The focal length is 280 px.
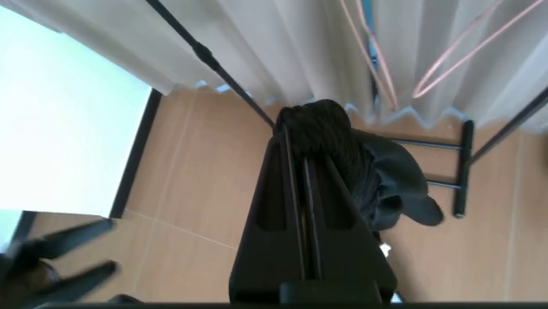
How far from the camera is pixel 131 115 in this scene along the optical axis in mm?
1783

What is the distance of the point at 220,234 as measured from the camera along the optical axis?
152.6cm

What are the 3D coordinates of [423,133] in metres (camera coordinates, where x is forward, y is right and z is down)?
(1.270, 0.673, -0.096)

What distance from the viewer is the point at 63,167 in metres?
1.487

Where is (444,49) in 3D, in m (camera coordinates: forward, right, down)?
(0.762, 0.461, -0.285)

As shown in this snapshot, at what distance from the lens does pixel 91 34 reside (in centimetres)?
133.3

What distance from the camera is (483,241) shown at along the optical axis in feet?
3.554

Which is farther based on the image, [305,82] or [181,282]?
[181,282]

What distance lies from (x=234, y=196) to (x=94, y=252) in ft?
3.608

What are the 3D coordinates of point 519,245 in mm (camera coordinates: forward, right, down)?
(1040, 908, 335)

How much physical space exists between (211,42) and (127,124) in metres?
0.980

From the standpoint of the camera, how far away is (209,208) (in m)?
1.594

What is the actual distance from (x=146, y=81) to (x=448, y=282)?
1826 millimetres

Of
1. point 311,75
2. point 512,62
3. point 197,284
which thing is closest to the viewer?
point 512,62

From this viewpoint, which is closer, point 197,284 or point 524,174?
point 524,174

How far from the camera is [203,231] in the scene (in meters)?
1.573

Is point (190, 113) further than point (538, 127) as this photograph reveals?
Yes

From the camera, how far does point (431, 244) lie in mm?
1145

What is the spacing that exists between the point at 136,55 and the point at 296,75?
916 millimetres

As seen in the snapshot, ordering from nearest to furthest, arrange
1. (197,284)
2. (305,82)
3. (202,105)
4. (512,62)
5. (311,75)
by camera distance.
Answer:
(512,62) → (311,75) → (305,82) → (197,284) → (202,105)

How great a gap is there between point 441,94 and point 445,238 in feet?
1.876

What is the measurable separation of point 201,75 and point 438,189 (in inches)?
51.27

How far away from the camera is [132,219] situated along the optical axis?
5.903 ft
